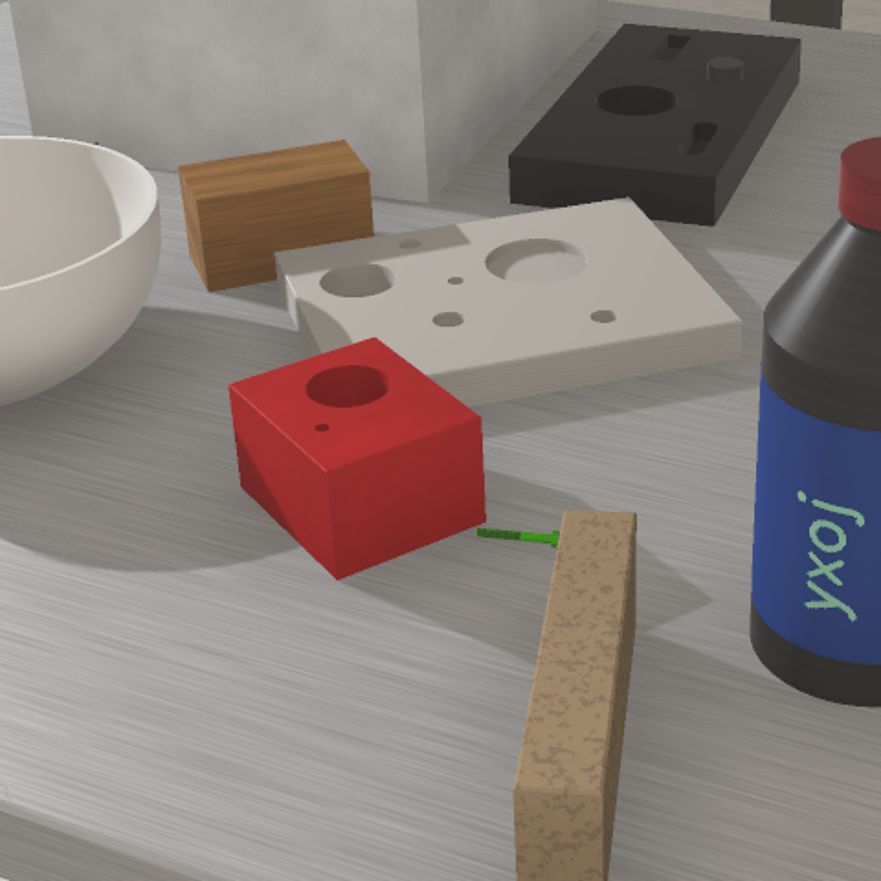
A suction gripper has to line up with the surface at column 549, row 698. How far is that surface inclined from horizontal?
0 degrees
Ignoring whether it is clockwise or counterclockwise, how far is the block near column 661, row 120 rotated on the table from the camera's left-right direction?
69 degrees
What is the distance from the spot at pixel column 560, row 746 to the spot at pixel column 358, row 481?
6 in
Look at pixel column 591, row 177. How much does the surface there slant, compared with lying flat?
90 degrees
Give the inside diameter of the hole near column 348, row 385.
1 in
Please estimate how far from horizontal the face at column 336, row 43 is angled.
90 degrees
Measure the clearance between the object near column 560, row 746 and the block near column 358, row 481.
2 in
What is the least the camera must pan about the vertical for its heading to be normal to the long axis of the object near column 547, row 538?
13 degrees
